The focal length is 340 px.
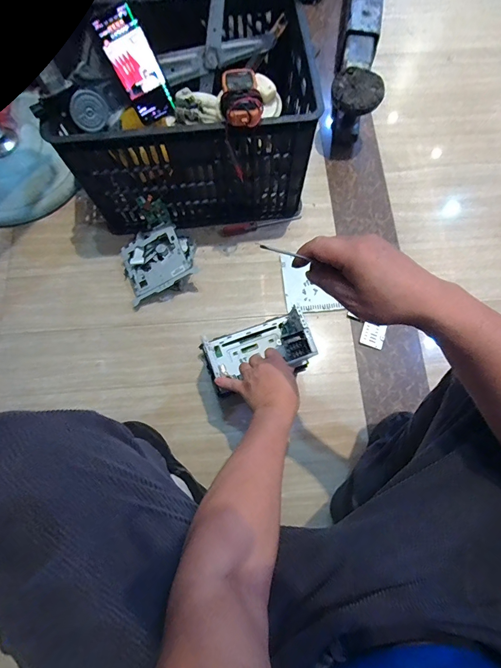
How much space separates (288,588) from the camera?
34.6cm

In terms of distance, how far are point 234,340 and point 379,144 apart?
691 mm

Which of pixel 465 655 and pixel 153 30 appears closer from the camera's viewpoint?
pixel 465 655

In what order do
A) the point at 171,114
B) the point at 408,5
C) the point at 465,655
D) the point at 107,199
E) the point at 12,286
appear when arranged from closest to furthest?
the point at 465,655 < the point at 171,114 < the point at 107,199 < the point at 12,286 < the point at 408,5

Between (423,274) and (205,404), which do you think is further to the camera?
(205,404)

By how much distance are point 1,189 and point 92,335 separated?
46.5 cm

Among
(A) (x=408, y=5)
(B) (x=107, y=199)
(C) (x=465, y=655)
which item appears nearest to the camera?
(C) (x=465, y=655)

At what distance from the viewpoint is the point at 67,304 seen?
83.8cm

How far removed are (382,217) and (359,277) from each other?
2.221 ft

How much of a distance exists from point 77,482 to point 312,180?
0.89m

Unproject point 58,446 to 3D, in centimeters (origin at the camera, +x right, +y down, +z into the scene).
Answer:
(-16.0, 9.4, 28.9)

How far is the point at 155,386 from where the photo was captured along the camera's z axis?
0.77 m

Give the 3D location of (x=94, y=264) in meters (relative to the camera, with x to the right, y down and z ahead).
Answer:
(-0.385, -0.171, 0.867)

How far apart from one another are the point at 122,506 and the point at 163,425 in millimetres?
457

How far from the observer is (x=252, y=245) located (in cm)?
86.7

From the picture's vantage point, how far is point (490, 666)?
26.6 centimetres

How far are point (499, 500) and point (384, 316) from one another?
8.55 inches

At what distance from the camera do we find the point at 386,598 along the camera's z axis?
0.30 m

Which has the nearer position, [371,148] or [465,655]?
[465,655]

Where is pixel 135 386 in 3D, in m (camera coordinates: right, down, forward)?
(-0.257, 0.119, 0.773)

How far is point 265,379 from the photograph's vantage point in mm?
506

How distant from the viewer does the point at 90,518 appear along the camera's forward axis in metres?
0.27

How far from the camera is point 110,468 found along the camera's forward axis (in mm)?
306
